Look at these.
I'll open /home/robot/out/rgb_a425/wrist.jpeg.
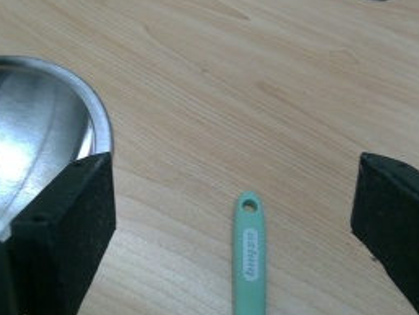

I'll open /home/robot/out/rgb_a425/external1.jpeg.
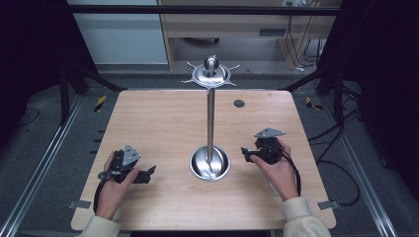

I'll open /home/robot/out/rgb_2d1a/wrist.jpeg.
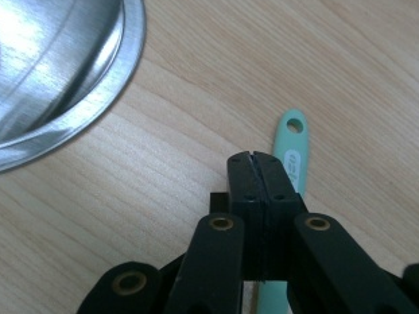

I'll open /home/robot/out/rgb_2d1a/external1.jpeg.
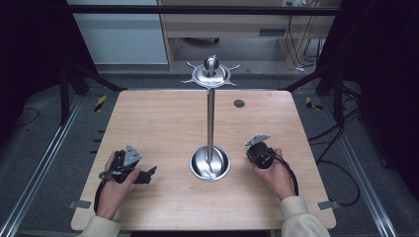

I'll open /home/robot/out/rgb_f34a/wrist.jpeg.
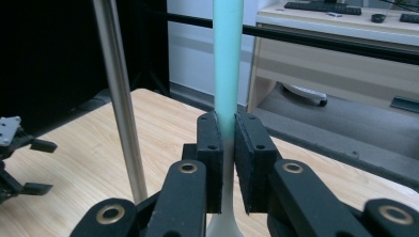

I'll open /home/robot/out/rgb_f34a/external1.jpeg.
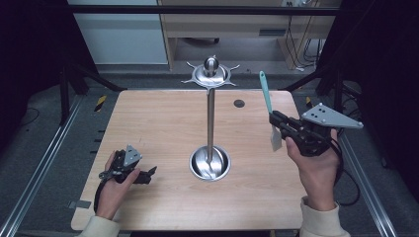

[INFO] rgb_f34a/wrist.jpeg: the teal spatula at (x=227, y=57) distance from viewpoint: 86 mm
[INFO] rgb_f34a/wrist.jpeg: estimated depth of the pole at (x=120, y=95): 220 mm
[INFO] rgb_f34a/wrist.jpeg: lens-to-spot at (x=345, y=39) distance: 1148 mm
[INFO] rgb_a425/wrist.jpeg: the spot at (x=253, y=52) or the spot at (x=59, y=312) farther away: the spot at (x=253, y=52)
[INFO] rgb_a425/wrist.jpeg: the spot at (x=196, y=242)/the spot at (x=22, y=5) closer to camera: the spot at (x=196, y=242)
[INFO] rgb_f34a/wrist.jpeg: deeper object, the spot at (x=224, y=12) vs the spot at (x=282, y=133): the spot at (x=282, y=133)
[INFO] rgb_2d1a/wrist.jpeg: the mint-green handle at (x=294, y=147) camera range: 126 mm
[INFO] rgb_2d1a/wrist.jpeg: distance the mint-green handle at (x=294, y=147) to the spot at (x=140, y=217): 70 mm
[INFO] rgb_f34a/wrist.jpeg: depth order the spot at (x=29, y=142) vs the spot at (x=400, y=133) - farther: the spot at (x=400, y=133)
